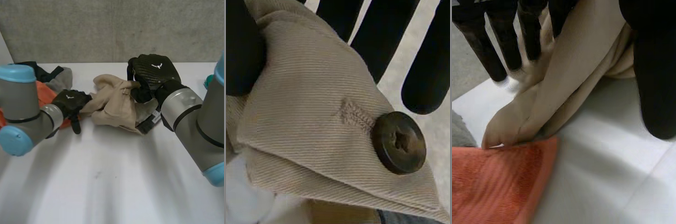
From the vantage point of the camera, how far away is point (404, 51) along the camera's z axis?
2.227ft

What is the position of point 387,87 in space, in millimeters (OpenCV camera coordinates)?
(94, -47, 698)

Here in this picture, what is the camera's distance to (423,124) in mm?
670

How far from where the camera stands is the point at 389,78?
696mm

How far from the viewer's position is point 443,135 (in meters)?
0.66

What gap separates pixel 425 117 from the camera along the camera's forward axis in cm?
66.8

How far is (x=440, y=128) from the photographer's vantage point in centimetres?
65.7

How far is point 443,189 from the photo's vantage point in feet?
2.16

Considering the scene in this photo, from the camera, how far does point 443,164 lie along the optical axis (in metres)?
0.66

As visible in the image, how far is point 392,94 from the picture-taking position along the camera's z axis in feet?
2.28
